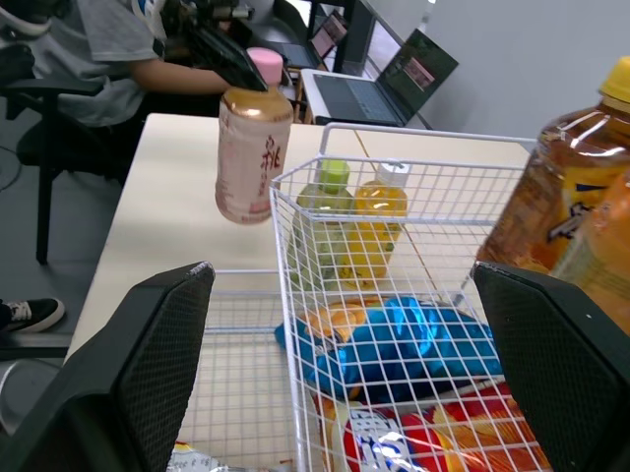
If you set aside whichever of the green cap at 333,174 and the laptop at 388,102 is farther from the camera, is the laptop at 388,102 what remains?
no

If depth is the z coordinate along the optical axis, pointing away from the lens, is the depth of the laptop at 388,102 lower than that of the white cap at 392,174?
no

